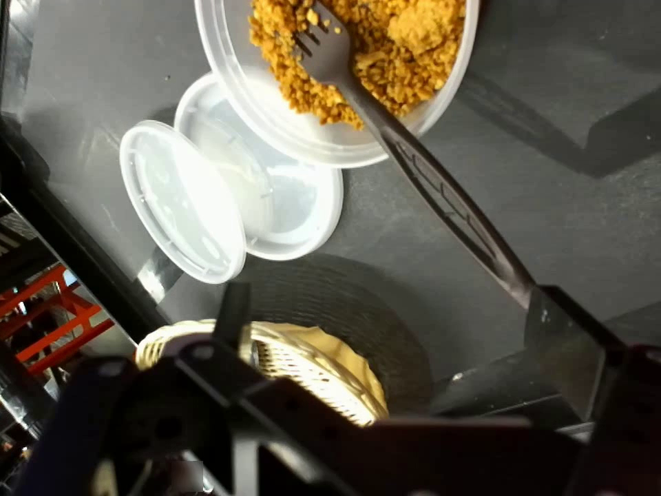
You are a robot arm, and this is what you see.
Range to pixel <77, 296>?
It's about 2178 mm away.
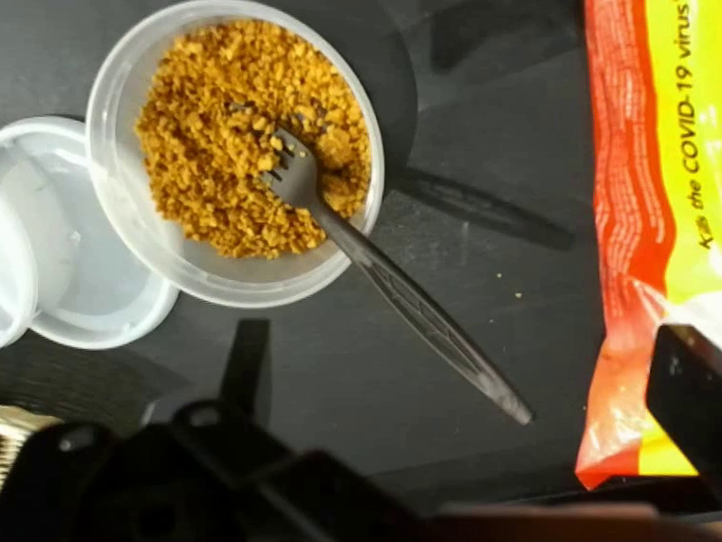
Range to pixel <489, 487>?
It's about 343 mm away.
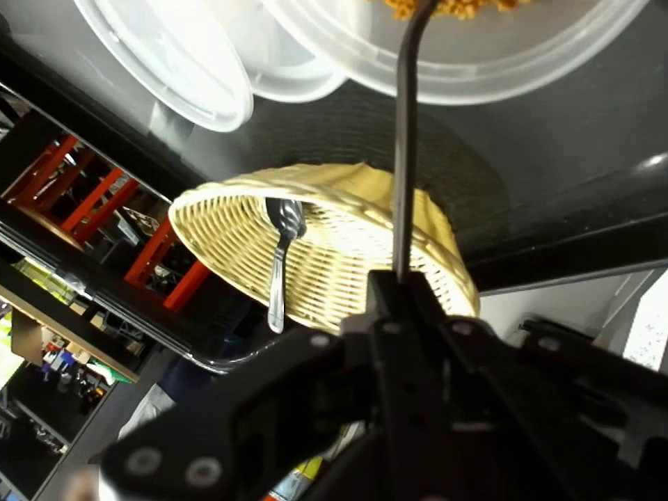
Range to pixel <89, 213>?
It's about 2133 mm away.
